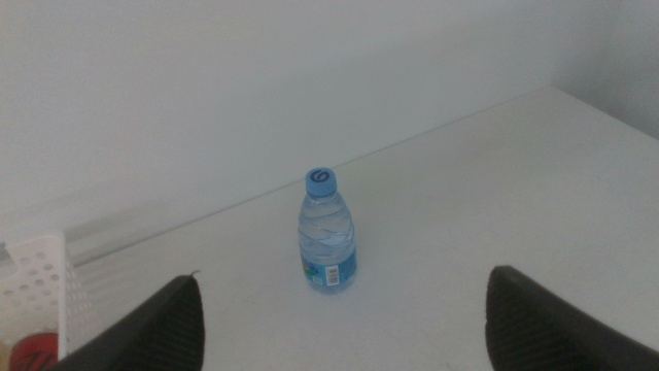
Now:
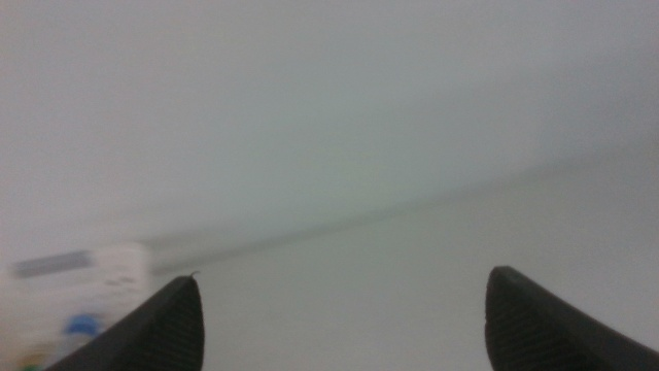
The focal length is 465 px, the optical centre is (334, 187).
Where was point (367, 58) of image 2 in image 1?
[252, 24]
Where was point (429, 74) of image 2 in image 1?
[317, 36]
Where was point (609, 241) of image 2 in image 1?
[494, 174]
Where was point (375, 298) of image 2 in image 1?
[292, 255]
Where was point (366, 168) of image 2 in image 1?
[269, 134]
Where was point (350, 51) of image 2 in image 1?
[234, 17]
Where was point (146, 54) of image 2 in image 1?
[18, 37]
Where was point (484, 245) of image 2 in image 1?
[388, 193]
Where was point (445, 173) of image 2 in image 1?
[346, 131]
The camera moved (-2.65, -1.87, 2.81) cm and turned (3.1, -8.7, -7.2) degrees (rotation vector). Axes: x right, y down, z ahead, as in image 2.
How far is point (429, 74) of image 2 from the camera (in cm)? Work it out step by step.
Same point in image 1: (317, 36)
Lens distortion: small
With the camera's turn undone = (317, 36) rotated by (-3.1, 8.7, 7.2) degrees = (405, 66)
Shift in x = 405 - 429 = -24 px
Pixels from centre = 405 - 334 = 71 px
Depth = (focal length · move right - pixels from centre · move ahead) / shift = (465 · (-2.65) - 71 · 2.81) / (-24) = (-1232.25 - 199.51) / (-24) = -1431.76 / (-24) = 59.7 cm
